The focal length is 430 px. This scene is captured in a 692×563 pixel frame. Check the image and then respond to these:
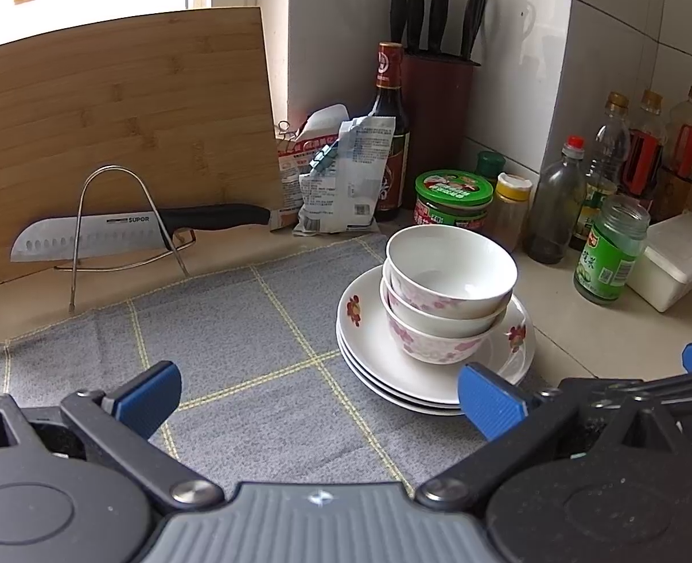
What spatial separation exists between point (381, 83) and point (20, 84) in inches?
16.78

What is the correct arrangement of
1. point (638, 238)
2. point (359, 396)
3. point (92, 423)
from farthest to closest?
point (638, 238)
point (359, 396)
point (92, 423)

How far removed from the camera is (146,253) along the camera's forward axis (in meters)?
0.493

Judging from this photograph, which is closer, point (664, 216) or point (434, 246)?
point (434, 246)

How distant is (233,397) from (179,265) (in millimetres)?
189

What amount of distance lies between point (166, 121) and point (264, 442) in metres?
0.337

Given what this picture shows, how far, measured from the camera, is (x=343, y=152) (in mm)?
511

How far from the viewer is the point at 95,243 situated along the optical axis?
395 millimetres

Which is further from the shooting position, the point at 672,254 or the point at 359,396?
the point at 672,254

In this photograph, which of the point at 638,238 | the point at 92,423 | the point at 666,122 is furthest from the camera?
the point at 666,122

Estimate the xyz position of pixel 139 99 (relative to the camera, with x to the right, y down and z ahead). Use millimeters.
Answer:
(-216, -191, 385)

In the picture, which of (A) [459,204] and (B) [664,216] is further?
(B) [664,216]

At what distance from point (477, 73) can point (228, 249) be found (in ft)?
1.433

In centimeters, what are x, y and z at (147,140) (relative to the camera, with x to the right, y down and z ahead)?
(-21.0, -14.9, 40.2)

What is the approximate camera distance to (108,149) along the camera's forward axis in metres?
0.382

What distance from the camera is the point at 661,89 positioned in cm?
61.6

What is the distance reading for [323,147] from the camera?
1.823ft

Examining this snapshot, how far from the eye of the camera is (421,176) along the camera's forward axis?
1.816ft

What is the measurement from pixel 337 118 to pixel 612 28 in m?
0.442

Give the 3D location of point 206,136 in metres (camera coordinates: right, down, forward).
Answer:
(-0.153, -0.160, 0.437)

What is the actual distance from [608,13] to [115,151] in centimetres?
66.8

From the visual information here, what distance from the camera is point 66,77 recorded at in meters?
0.334

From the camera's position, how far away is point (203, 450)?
30.1cm
